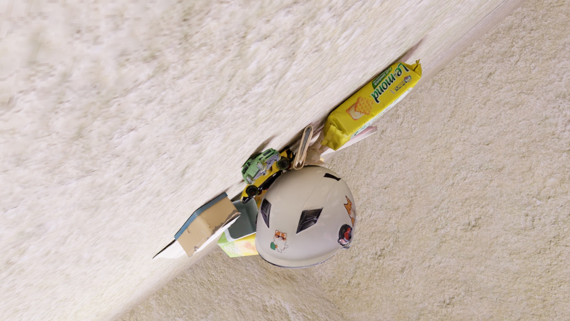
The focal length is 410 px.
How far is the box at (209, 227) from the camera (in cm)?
85.2
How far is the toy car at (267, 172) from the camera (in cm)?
86.6
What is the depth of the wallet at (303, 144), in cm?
85.2
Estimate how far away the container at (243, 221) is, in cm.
105.4
